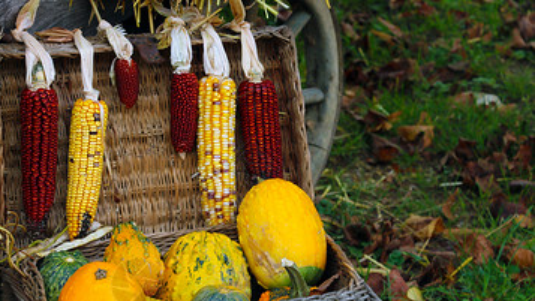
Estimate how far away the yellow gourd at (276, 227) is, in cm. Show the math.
Edges: (281, 178), (281, 288)
True size ≈ 33.6 cm
Size in pixels = 288 − 178 = 110 px
Focal length ≈ 750 px
Depth = focal length × true size / size in pixels = 750 × 33.6 / 110 = 229.1 cm
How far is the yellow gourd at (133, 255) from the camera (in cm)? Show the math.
Edges: (111, 235), (163, 278)
True size ≈ 20.2 cm
Size in pixels = √((163 − 111)² + (278 − 235)²) = 67 px
Depth = focal length × true size / size in pixels = 750 × 20.2 / 67 = 226.1 cm
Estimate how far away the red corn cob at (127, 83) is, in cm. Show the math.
Edges: (125, 59), (127, 108)
True size ≈ 15.8 cm
Size in pixels = √((127 − 125)² + (108 − 59)²) = 49 px
Depth = focal length × true size / size in pixels = 750 × 15.8 / 49 = 241.8 cm
